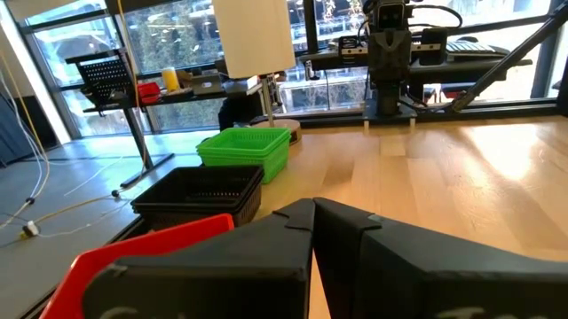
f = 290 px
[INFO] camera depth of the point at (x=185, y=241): 29.7cm
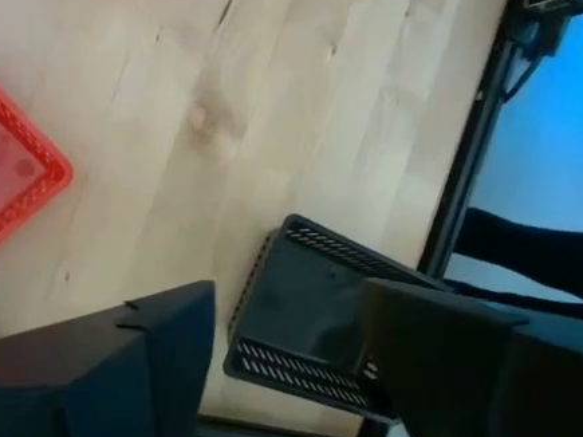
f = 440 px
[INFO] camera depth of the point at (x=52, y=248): 28.2cm
